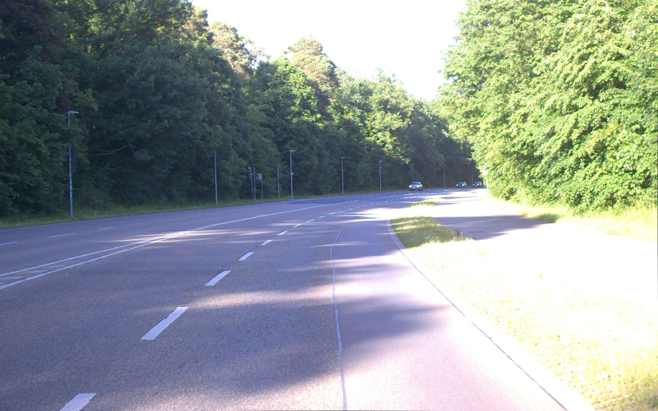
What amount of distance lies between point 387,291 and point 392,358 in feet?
20.4

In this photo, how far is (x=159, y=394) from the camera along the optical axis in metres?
8.31

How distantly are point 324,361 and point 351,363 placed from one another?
25 cm

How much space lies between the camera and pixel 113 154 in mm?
75965

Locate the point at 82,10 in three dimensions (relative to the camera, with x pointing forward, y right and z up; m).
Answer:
(70.86, -14.78, 11.43)

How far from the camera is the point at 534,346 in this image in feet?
36.0

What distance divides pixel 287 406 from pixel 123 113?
65.3 meters

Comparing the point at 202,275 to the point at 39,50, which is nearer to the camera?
the point at 202,275

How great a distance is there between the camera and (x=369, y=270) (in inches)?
800

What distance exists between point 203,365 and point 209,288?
6777mm

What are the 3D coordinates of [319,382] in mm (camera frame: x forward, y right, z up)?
(8882, -56, -1362)

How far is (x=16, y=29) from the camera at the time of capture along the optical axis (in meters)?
56.8

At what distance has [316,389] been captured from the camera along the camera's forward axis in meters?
8.57

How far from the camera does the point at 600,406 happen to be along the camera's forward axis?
8133mm

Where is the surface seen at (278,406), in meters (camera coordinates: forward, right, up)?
(7.98, -0.33, -1.39)

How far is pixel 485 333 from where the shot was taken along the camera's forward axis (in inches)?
475

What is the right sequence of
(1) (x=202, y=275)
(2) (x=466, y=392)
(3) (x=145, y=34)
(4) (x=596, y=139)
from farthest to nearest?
(3) (x=145, y=34) > (4) (x=596, y=139) > (1) (x=202, y=275) > (2) (x=466, y=392)

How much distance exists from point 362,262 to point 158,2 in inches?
1976

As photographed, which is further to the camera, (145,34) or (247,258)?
(145,34)

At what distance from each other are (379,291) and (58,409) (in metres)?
8.77

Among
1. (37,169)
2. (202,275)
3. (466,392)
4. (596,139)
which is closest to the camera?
(466,392)

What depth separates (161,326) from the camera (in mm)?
12217

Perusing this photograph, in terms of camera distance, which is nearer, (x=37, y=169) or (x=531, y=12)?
(x=531, y=12)
